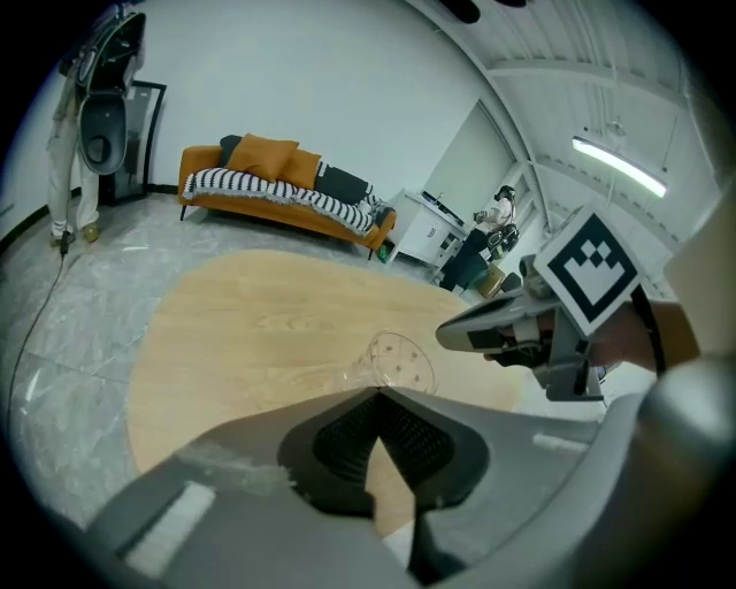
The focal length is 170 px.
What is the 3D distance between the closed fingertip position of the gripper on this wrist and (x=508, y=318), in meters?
0.110

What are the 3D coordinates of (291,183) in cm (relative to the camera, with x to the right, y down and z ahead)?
(-64.8, -90.7, 115.8)

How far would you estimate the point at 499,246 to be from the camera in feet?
4.842

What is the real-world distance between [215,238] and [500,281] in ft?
13.005

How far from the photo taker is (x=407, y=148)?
1.452m

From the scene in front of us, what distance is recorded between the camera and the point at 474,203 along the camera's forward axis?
2314mm

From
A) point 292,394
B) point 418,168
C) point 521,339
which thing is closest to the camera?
point 521,339

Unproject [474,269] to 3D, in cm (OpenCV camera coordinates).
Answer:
(129.9, -35.5, 202.9)

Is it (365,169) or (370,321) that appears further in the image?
(365,169)

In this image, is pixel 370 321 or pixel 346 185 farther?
pixel 346 185

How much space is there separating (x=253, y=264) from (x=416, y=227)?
67.17 inches

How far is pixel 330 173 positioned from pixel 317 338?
169.0 cm

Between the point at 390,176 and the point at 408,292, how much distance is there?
5.578 ft

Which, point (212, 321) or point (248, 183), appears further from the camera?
point (248, 183)

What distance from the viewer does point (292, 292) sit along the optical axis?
0.278 metres

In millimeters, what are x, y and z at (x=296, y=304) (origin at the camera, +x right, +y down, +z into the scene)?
(-124, 11, 265)

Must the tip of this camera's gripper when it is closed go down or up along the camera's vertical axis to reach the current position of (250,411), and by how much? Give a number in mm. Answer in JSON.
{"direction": "down", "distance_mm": 59}

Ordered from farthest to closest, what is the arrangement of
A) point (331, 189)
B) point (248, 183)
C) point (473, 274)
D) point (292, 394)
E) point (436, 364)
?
point (473, 274) → point (331, 189) → point (248, 183) → point (436, 364) → point (292, 394)

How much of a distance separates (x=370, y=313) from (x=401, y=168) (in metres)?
1.913

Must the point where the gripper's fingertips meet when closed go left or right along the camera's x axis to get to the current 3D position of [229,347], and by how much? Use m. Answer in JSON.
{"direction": "left", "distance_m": 0.175}

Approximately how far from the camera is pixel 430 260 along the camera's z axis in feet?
6.914

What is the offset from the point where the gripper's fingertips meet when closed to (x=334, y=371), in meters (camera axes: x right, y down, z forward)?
(-0.059, 0.042, 0.102)

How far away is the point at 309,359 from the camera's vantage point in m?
0.208

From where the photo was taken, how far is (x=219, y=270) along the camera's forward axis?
0.226m

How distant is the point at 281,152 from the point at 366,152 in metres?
0.828

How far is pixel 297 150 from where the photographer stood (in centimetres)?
108.9

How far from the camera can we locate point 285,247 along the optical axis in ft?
3.755
